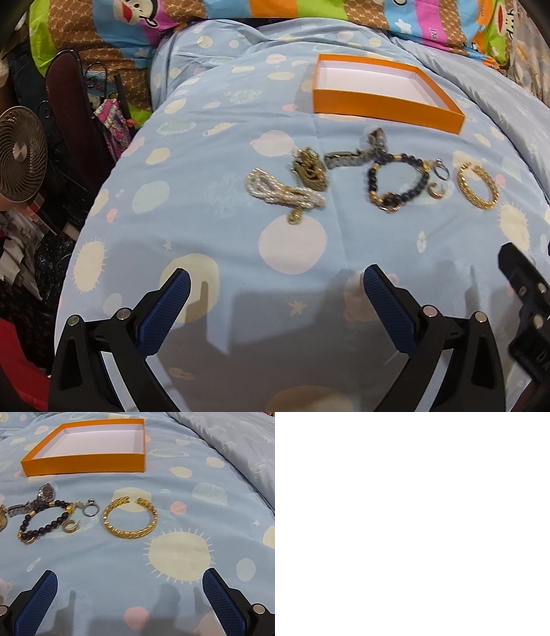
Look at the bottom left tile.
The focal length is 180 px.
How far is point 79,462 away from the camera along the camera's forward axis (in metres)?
0.25

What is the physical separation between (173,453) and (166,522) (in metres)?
0.17

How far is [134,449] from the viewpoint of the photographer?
0.32 metres

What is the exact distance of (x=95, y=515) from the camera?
203 millimetres

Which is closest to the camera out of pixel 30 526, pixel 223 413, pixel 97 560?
pixel 97 560

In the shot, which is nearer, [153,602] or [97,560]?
[153,602]

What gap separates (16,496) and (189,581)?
26.0 cm

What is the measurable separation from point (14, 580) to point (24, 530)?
0.217 feet

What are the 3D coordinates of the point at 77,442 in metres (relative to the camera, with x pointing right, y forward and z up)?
(-0.129, 0.349, 0.178)

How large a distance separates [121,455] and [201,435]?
23.5 cm

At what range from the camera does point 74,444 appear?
0.34m

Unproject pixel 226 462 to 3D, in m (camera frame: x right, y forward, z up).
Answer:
(0.169, 0.297, 0.116)

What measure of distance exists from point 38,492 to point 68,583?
155mm

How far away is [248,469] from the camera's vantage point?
9.72 inches

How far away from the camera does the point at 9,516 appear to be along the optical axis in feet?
0.66

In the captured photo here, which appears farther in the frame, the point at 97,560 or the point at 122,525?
the point at 122,525

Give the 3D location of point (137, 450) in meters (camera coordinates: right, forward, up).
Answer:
(0.002, 0.311, 0.134)

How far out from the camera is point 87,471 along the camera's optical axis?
0.26m

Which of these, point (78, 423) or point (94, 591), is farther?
point (78, 423)

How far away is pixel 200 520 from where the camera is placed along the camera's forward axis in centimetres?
19.6

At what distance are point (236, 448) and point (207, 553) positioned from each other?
0.770ft

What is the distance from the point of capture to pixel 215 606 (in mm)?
95

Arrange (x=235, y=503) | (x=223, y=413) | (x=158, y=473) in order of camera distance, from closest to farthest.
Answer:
(x=235, y=503) → (x=158, y=473) → (x=223, y=413)
